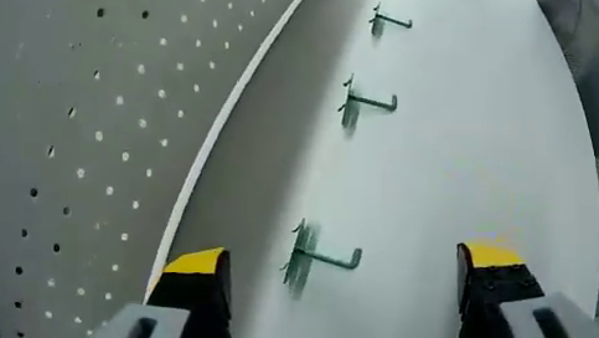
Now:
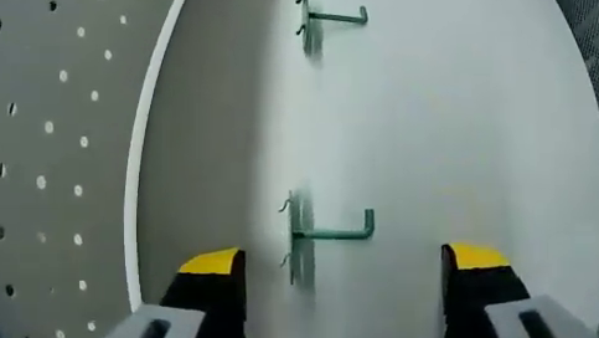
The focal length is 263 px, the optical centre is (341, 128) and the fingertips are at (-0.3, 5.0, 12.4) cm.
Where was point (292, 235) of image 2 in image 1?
[294, 249]
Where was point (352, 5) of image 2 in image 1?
[387, 92]
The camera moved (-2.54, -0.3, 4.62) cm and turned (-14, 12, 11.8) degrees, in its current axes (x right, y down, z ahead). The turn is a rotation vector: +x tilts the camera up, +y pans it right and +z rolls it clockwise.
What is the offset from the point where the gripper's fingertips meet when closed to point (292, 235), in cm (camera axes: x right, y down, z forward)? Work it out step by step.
Same point in image 1: (294, 249)
Lens distortion: too large to triangulate
Depth ~ 12.2 cm
Right of the camera ~ -2.4 cm
Down from the camera ~ 5.3 cm
From the fingertips = (right, down, depth) - fingertips = (-2.4, 5.3, 12.2) - (-0.3, 5.0, 12.4) = (-2.1, 0.3, -0.2) cm
Would the fingertips close on that exact spot? maybe
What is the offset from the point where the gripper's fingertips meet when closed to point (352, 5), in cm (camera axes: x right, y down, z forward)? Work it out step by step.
Same point in image 1: (387, 92)
Lens distortion: small
With the camera's turn undone = (387, 92) rotated by (14, -12, -11.8) degrees = (317, 20)
Disparity in x = 317 - 352 = -35 px
Pixels from centre = 317 - 341 = -24 px
Depth = (focal length * move right - pixels from centre * move ahead) / disparity = (263 * (-2.54) - (-24) * 4.62) / (-35) = (-668.02 - (-110.88)) / (-35) = -557.14 / (-35) = 15.9 cm
Right of the camera ~ 0.8 cm
Down from the camera ~ -8.1 cm
From the fingertips = (right, down, depth) - fingertips = (0.8, -8.1, 15.9) - (-0.3, 5.0, 12.4) = (1.1, -13.1, 3.5) cm
Would the fingertips close on that exact spot? no
